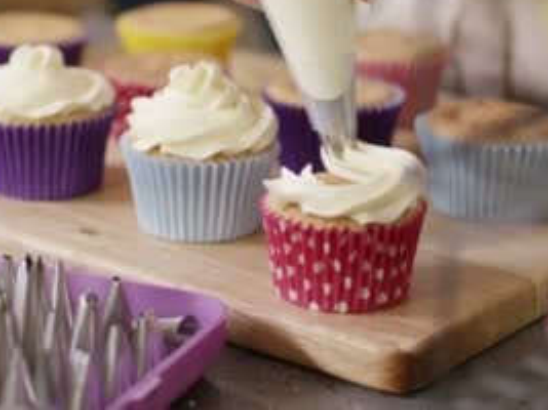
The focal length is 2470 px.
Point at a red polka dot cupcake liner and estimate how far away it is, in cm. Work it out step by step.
Position in the image: (341, 263)
Endpoints: (269, 259), (413, 265)
Apparent size = sqrt((413 - 269)^2 + (265 - 259)^2) = 144 px
Actual size: about 6.3 cm
Depth = focal length * actual size / apparent size = 2470 * 6.3 / 144 = 108.1 cm
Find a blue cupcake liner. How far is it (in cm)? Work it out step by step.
Position in the image: (198, 195)
Endpoints: (134, 193), (261, 195)
Apparent size = sqrt((261 - 134)^2 + (195 - 193)^2) = 127 px
Actual size: about 6.1 cm
Depth = focal length * actual size / apparent size = 2470 * 6.1 / 127 = 118.6 cm
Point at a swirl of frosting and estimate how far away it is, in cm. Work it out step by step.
Position in the image: (354, 185)
Endpoints: (269, 193), (421, 177)
Apparent size = sqrt((421 - 269)^2 + (193 - 177)^2) = 153 px
Actual size: about 6.8 cm
Depth = focal length * actual size / apparent size = 2470 * 6.8 / 153 = 109.8 cm
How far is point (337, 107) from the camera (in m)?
1.069
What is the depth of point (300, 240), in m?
1.088
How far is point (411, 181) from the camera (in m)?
1.097
